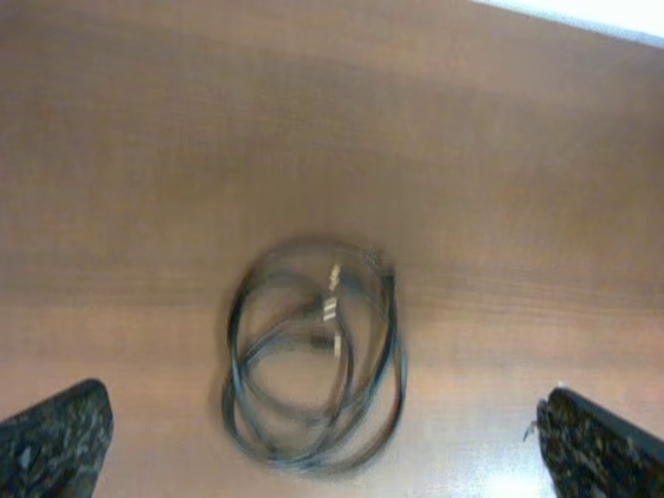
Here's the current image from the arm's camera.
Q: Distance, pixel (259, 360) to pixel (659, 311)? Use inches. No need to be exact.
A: 19
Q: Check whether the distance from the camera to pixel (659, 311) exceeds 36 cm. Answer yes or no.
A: yes
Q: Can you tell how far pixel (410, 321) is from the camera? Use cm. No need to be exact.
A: 45
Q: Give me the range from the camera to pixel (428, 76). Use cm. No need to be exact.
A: 53
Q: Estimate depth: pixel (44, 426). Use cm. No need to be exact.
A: 7
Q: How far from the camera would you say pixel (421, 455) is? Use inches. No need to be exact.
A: 17
